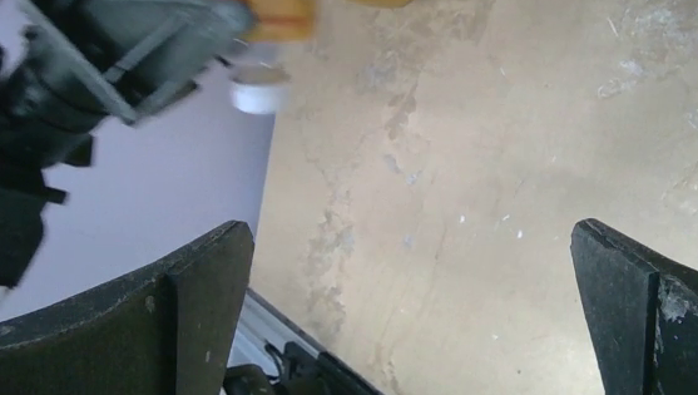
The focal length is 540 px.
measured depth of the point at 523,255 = 48 cm
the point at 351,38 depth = 70 cm
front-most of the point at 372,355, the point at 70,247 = the point at 372,355
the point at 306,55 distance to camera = 79 cm
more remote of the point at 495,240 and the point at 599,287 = the point at 495,240
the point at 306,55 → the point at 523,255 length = 45 cm
